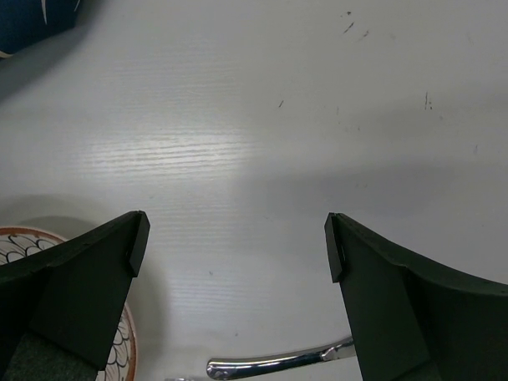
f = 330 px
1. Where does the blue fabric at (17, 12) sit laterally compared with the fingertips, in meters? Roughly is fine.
Left by 0.17m.
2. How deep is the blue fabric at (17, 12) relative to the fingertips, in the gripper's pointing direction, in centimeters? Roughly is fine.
17cm.
